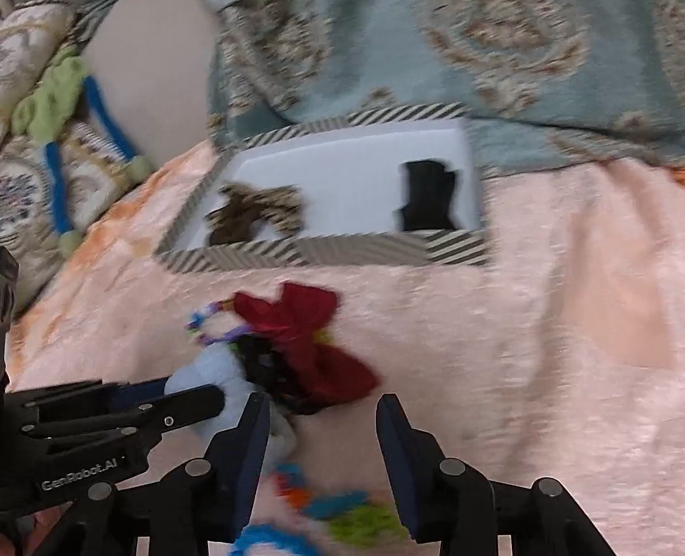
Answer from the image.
**Report the depth value at pixel (x=155, y=267).**
Approx. 344 mm.

**Please tell me the depth of pixel (x=226, y=80) as seen from the camera.**
Approx. 447 mm.

**Does the gap between the lens and pixel (x=552, y=315) exceed 390 mm? (Y/N)**
N.

